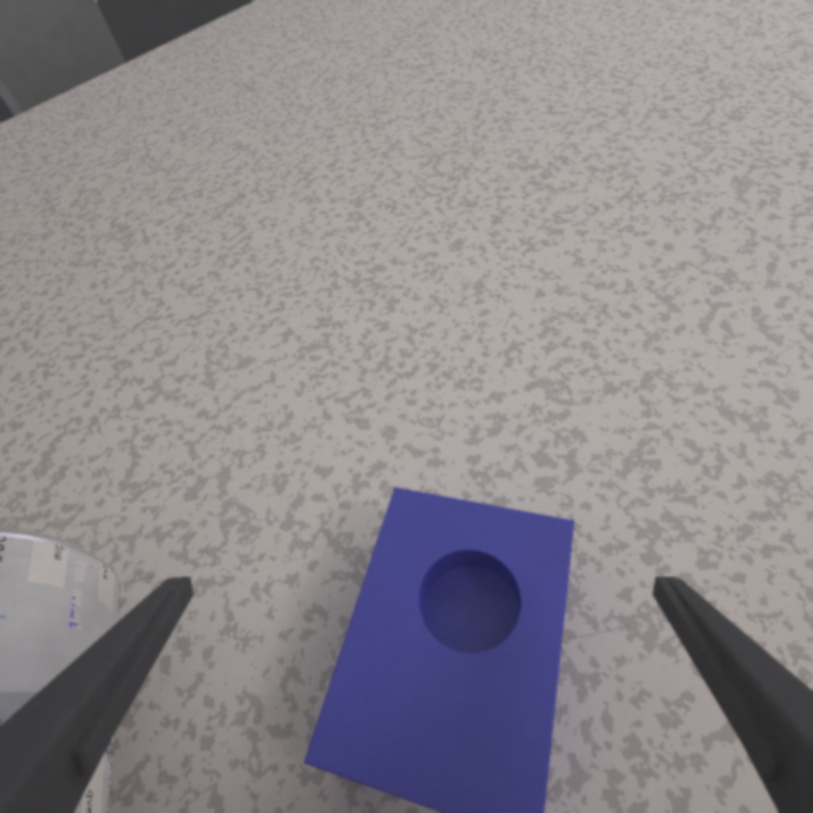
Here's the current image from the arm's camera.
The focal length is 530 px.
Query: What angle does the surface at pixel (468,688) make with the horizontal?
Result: 0 degrees
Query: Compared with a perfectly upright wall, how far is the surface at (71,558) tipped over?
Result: 16 degrees
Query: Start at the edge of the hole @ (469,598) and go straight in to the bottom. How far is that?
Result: 1.2 centimeters
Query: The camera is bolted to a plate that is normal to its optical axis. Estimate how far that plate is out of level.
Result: 39 degrees
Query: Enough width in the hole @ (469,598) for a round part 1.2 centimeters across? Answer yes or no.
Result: Yes
